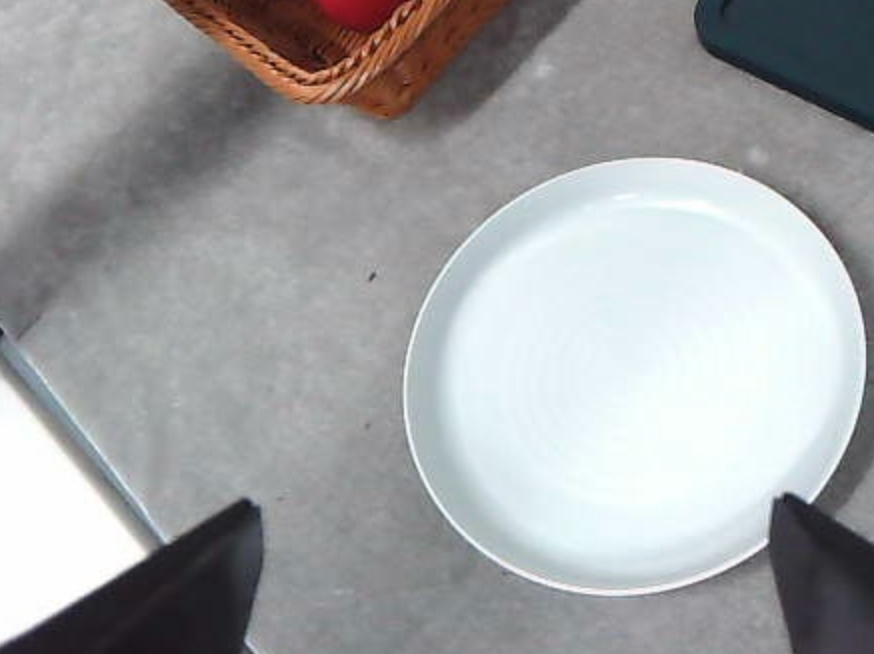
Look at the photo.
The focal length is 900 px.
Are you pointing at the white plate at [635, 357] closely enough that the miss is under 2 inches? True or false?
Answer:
false
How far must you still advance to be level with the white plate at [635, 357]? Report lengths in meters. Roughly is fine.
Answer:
0.23 meters
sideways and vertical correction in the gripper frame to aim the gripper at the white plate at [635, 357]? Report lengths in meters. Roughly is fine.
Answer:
right: 0.05 meters; down: 0.08 meters
